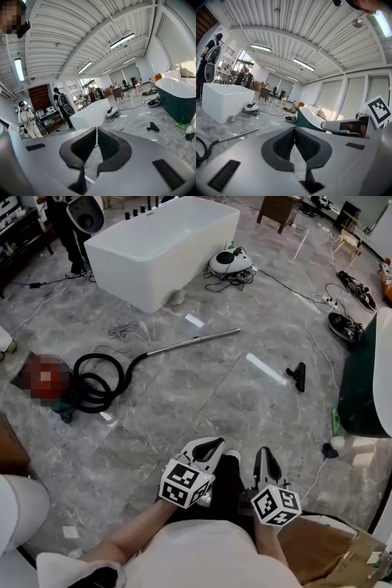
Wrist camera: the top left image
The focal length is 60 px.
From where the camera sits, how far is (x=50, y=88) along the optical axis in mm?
3065

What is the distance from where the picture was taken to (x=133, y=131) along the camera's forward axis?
0.952m

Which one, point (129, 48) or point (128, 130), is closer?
point (128, 130)

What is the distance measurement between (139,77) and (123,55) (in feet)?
7.867

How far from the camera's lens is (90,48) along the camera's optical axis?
2146mm

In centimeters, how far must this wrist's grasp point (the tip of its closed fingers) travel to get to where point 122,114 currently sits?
189.2

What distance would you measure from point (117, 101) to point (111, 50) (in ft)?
10.050

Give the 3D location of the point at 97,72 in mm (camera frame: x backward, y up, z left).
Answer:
(-5248, 2420, 13)

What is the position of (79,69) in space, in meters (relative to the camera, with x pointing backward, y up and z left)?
(-3.740, 2.043, 1.274)

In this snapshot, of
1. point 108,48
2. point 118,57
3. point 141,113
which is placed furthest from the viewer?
point 118,57

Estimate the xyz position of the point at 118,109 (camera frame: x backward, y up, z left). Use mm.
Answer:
(-2341, -457, -844)

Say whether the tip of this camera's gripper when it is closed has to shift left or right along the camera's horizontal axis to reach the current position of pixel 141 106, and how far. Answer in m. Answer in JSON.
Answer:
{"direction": "right", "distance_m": 1.485}

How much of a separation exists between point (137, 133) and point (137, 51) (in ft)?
18.139

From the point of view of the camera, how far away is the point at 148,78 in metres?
4.275

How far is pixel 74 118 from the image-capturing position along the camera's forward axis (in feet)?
4.945

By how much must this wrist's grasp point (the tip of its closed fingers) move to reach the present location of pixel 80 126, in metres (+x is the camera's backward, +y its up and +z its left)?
(-1.365, -0.749, 0.473)

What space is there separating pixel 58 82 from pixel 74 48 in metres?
2.492

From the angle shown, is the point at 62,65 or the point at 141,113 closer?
the point at 141,113

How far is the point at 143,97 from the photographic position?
2.284m

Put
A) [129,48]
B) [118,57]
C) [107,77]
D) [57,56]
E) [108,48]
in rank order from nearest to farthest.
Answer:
[57,56] → [108,48] → [129,48] → [118,57] → [107,77]

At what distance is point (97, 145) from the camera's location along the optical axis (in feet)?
3.169

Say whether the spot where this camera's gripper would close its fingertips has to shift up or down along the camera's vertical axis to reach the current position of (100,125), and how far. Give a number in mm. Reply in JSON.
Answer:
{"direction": "down", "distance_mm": 762}

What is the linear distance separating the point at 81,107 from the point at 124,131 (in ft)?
12.303

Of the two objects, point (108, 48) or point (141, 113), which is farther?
point (108, 48)

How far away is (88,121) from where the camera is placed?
4.298 feet

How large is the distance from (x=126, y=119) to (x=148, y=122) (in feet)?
1.858

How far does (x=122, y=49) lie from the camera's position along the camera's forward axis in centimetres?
301.4
